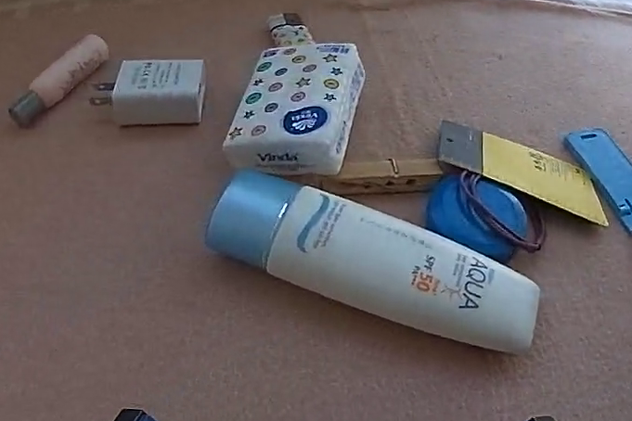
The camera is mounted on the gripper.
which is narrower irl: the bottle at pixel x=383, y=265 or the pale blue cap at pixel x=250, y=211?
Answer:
pale blue cap
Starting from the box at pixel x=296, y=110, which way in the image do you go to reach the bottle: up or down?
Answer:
down
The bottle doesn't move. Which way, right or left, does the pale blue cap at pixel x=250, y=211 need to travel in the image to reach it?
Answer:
right
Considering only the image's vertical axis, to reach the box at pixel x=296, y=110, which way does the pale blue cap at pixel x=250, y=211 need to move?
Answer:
up
